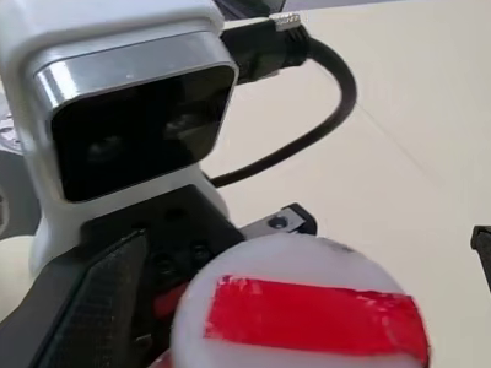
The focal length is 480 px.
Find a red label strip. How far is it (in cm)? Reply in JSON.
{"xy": [330, 320], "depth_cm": 8.3}
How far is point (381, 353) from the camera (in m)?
0.08
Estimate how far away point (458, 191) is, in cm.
41.8
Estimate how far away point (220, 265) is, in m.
0.09
